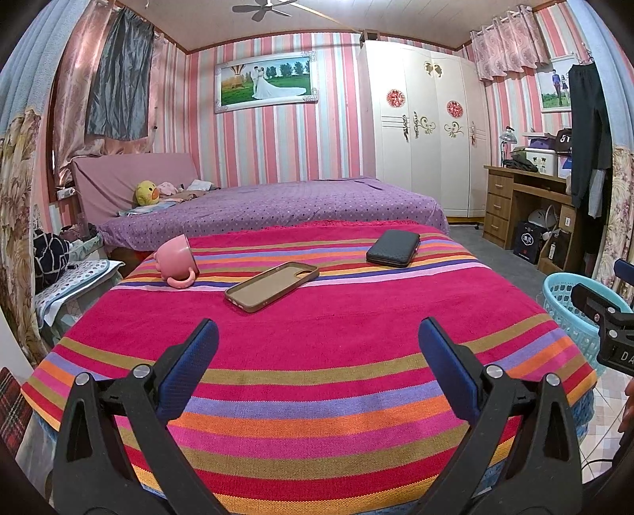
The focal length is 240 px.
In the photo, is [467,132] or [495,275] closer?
[495,275]

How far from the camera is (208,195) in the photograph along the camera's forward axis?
7.071 feet

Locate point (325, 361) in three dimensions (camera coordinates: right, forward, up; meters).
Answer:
(0.008, 0.220, -0.106)

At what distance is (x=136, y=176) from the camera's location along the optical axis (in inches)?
65.82

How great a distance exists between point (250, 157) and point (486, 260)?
9.342 feet

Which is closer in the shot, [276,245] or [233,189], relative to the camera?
[276,245]

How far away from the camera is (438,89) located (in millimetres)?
2082

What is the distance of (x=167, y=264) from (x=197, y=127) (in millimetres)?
3175

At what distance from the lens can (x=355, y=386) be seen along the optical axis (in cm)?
18.9

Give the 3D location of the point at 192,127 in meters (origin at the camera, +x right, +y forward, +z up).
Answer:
(-1.682, 2.685, 1.681)

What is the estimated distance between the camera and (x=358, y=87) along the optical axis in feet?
8.557

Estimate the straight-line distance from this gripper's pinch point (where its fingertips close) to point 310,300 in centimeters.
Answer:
20.0

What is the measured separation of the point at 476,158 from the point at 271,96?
2646 mm

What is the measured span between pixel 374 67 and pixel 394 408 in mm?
2855

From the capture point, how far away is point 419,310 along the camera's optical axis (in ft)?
0.931

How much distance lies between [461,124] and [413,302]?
9.564 feet

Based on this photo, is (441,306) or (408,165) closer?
(441,306)

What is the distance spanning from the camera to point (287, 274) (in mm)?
408

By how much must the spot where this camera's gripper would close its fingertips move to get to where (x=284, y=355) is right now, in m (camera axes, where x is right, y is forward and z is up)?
(-0.032, 0.099, -0.070)

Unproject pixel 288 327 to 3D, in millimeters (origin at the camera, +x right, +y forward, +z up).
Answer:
(-33, 273, -87)

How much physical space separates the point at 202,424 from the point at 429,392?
0.193 m

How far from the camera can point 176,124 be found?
245.5 centimetres

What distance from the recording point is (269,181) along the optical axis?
3.018m

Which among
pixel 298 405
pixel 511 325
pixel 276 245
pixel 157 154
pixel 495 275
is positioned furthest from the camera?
pixel 157 154

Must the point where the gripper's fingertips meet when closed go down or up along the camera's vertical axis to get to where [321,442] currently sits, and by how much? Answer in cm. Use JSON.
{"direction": "down", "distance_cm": 10.5}

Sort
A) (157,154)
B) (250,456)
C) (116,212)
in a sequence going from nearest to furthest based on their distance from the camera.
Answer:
(250,456) → (116,212) → (157,154)

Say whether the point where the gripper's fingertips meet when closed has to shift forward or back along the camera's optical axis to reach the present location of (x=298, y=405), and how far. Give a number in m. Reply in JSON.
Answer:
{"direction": "forward", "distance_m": 0.043}
